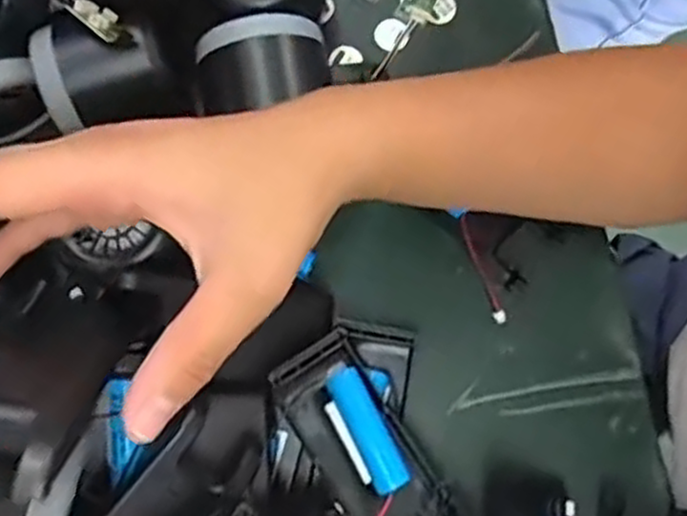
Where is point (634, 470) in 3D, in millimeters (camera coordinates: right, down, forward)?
(128, 91, 342)

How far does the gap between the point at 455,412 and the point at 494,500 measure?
0.126ft

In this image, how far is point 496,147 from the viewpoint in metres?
0.283

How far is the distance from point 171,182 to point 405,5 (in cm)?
14.6

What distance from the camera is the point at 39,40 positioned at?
0.311 metres

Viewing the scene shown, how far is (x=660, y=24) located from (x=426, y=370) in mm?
368

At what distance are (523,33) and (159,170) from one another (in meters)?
0.219

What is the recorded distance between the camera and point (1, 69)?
0.314 m

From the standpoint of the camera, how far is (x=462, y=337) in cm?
35.2

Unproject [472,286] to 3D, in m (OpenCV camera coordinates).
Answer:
(0.060, 0.012, 0.352)

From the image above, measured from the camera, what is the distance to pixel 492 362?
349 mm

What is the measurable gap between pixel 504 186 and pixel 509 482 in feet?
0.436

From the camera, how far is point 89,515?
290 mm

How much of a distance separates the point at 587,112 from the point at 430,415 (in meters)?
0.152

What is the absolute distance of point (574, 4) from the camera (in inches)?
20.70

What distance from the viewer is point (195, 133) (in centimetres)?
23.8

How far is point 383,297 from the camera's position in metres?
0.357

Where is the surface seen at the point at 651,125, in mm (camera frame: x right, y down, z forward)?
(121, -52, 288)
